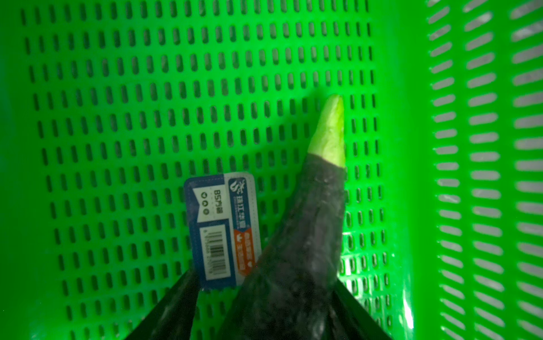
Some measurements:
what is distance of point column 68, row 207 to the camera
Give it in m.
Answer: 0.11 m
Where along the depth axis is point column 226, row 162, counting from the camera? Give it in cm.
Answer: 11 cm
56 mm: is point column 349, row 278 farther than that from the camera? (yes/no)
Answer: yes
